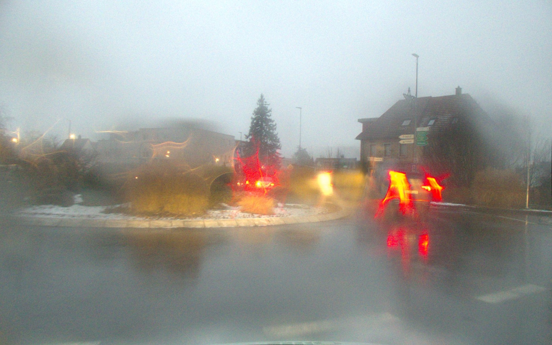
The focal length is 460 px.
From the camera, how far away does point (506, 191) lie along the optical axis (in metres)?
24.7

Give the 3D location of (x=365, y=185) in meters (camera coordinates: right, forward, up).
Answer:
(6.41, 35.10, -1.10)

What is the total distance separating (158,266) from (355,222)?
5.71 m

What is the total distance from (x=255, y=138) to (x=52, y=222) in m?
66.6

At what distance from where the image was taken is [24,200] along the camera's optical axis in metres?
13.5

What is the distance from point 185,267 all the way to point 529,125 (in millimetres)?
29434

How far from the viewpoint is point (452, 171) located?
33.1 m

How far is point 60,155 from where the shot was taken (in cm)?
1412

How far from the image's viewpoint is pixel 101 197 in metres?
13.2

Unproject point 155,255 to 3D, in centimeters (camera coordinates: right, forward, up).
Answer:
(-327, 1209, -212)

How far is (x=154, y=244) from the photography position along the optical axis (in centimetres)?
1210

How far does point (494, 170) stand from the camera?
84.2 feet

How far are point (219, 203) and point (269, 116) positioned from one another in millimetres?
66319

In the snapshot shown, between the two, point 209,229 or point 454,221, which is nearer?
point 209,229

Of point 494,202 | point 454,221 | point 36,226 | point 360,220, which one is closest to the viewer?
point 36,226

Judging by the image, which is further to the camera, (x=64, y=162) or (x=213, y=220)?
(x=64, y=162)

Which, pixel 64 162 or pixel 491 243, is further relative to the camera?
pixel 491 243

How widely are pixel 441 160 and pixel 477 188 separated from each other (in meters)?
6.72

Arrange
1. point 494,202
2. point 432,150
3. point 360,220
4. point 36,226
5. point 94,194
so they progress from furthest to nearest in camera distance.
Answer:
point 432,150
point 494,202
point 360,220
point 94,194
point 36,226

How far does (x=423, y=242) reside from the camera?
17.5m

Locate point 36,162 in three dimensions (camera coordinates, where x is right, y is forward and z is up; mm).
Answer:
(-7058, 13433, 206)

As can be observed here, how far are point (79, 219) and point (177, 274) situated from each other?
2875mm

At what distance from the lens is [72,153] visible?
644 inches
